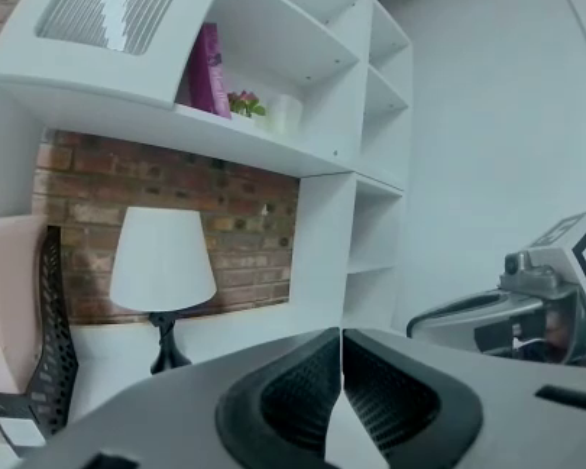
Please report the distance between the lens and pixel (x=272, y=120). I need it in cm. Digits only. 41.3
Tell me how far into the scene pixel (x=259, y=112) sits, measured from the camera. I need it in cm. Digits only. 49.1
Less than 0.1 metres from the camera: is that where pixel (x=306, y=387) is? yes
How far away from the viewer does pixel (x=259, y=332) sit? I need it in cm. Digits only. 65.0
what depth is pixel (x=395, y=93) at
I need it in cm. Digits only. 57.2
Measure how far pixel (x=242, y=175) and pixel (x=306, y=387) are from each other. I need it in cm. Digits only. 65.2
